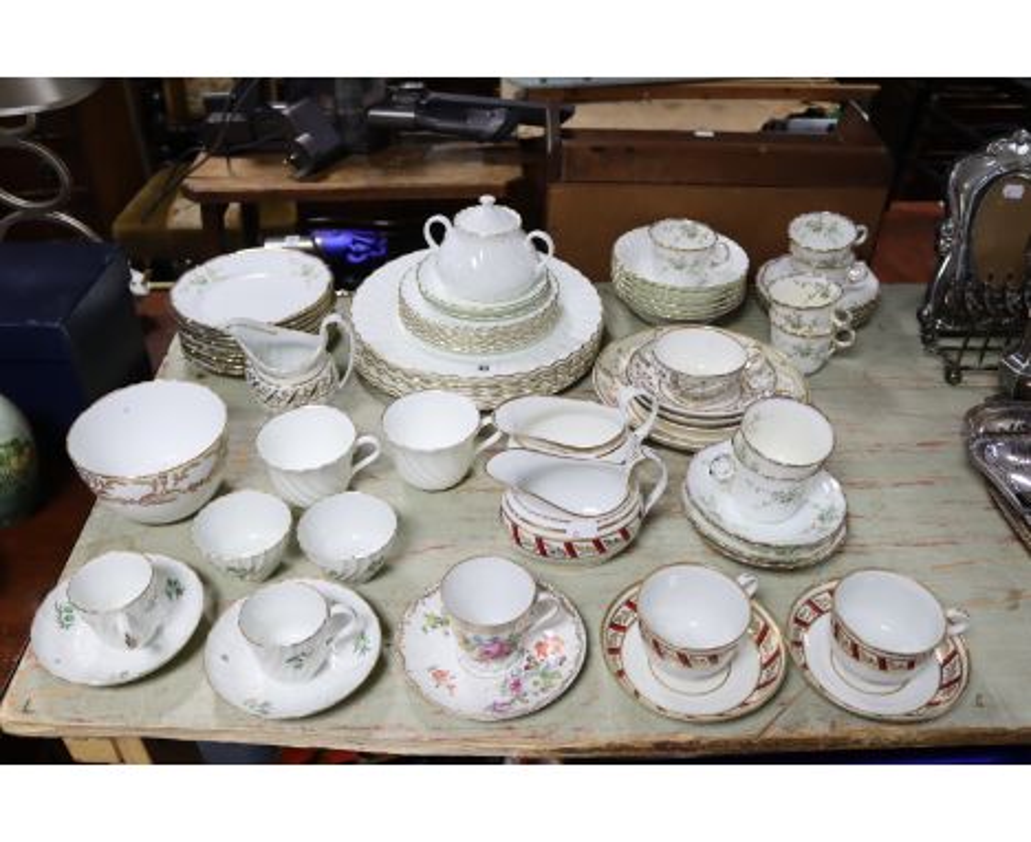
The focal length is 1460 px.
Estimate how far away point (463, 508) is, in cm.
130.0
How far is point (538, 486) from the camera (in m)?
1.28
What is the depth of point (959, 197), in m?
1.44
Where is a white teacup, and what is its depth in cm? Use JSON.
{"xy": [888, 627], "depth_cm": 119.5}
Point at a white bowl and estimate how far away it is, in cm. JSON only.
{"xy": [153, 448], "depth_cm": 135.5}
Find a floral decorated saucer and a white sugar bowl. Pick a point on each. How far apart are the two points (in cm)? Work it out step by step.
Floral decorated saucer: at (496, 688), depth ≈ 115.6 cm
White sugar bowl: at (487, 254), depth ≈ 137.7 cm
Offset in the image plane ≈ 36.8 cm
Depth offset = 137.7 − 115.6 = 22.1 cm
Total distance = √(offset in the image plane² + depth offset²) = √(36.8² + 22.1²) = 42.9 cm
